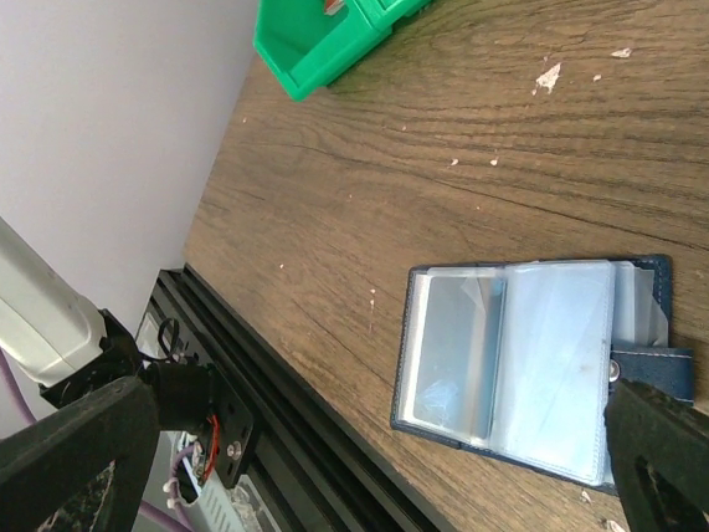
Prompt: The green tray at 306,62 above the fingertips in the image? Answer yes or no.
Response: yes

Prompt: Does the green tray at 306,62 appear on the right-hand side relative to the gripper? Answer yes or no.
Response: no

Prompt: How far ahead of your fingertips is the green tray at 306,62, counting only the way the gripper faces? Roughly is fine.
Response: ~0.40 meters

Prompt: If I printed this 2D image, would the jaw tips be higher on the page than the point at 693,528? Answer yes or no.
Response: yes

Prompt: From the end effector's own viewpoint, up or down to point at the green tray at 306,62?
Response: up

